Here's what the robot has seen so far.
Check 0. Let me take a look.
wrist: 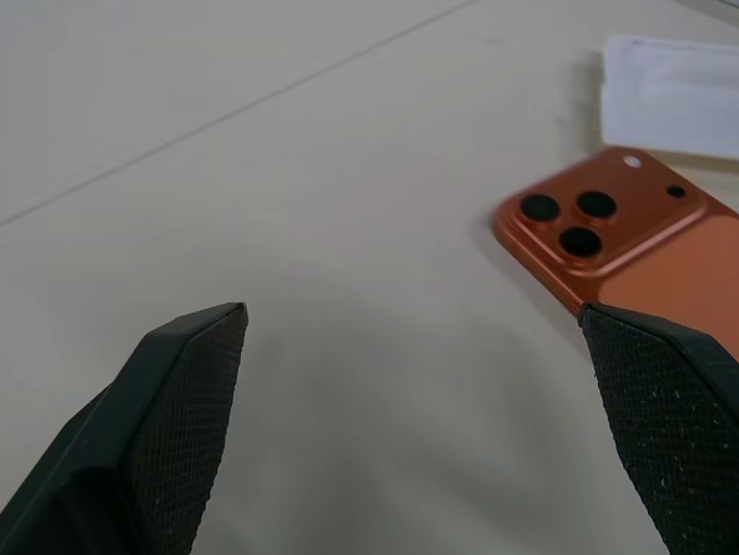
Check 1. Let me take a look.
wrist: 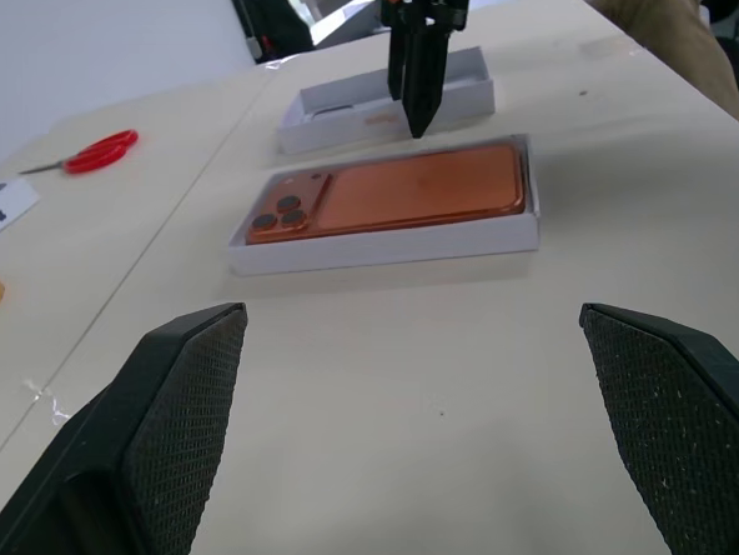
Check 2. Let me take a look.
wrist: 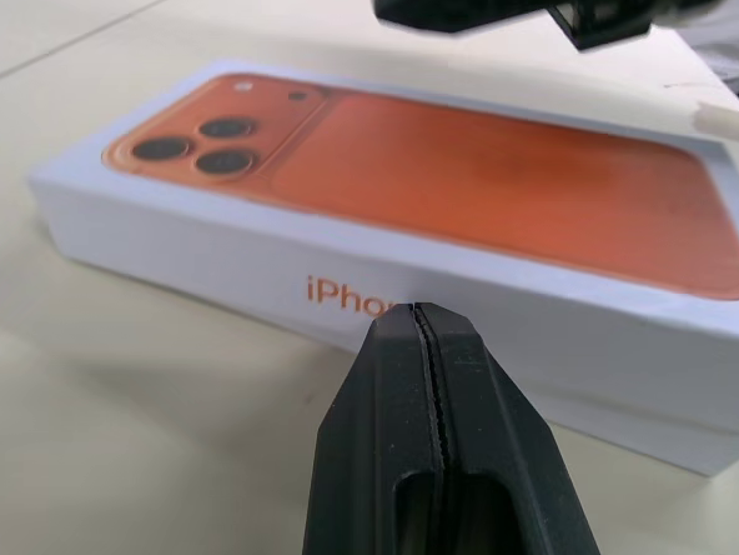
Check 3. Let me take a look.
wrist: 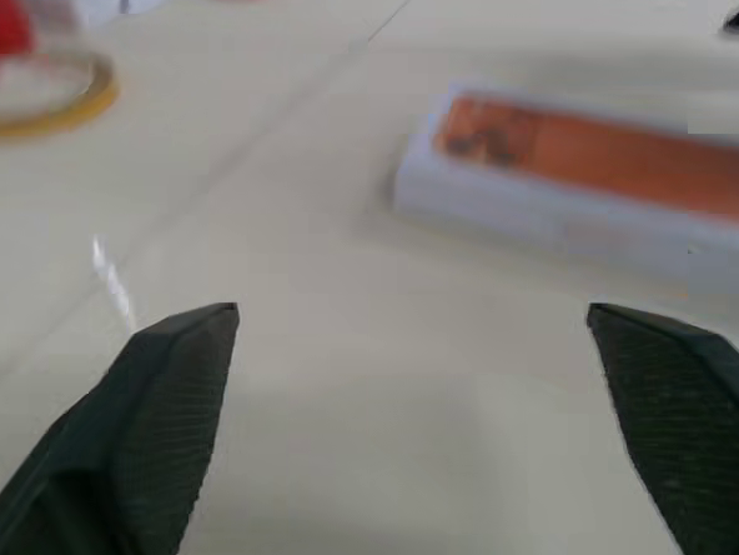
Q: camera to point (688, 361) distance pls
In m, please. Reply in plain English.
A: 0.07 metres.
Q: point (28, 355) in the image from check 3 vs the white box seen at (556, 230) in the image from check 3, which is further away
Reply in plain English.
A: Probably the white box seen at (556, 230) in the image from check 3.
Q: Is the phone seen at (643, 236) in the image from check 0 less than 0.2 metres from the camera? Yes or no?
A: yes
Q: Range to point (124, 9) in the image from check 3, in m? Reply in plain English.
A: Around 0.45 metres.
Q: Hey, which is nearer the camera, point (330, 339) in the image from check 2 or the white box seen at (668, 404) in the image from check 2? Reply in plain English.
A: That's the white box seen at (668, 404) in the image from check 2.
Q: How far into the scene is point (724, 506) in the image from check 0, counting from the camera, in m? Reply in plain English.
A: Its depth is about 0.06 metres.
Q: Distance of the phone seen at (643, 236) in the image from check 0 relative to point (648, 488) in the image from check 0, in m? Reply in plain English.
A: Somewhere around 0.11 metres.
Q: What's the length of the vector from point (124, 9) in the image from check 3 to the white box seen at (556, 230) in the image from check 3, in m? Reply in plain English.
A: It comes to 0.45 metres.
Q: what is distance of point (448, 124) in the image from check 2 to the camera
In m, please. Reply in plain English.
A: Depth: 0.15 metres.
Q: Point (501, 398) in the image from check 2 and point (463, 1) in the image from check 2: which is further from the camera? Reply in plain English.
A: Looks like point (463, 1) in the image from check 2.
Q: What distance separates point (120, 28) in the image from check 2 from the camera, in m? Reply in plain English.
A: 0.29 metres, roughly.
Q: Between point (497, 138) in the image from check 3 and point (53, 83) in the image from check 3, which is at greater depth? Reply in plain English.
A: The more distant is point (53, 83) in the image from check 3.
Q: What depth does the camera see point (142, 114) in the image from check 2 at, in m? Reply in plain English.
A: 0.14 metres from the camera.
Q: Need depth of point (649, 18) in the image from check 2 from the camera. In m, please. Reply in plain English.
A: 0.17 metres or so.
